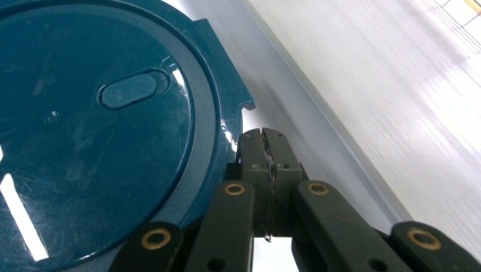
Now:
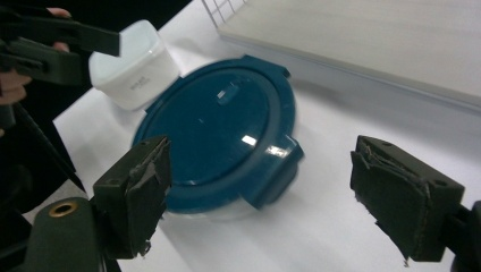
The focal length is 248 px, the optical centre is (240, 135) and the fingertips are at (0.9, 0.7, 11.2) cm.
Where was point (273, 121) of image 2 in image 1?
[182, 195]
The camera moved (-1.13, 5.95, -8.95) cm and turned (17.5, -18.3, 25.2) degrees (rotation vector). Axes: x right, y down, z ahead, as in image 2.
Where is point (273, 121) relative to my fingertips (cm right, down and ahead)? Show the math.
Same point in image 1: (182, 195)
Lens distortion: small
Corrected for the turn = (182, 195) rotated by (-17.5, 18.3, -25.2) degrees = (311, 286)
Parallax in y = 286 − 121 = 165 px
Pixels from centre = 286 − 135 = 151 px
Depth = (focal length × move down − pixels from centre × move ahead) ÷ parallax = (248 × 5.95 − 151 × (-8.95)) ÷ 165 = (1475.6 − (-1351.45)) ÷ 165 = 2827.05 ÷ 165 = 17.1 cm
Right of the camera = (x − centre x) × depth ÷ focal length = (273 − 240) × 17.1 ÷ 248 = 2.3 cm
Down from the camera = (y − centre y) × depth ÷ focal length = (121 − 135) × 17.1 ÷ 248 = -1.0 cm
Offset = (right, down, depth) − fingertips = (2.3, -1.0, 17.1) − (0.9, 0.7, 11.2) = (1.4, -1.7, 5.9) cm
Between the fingers? no
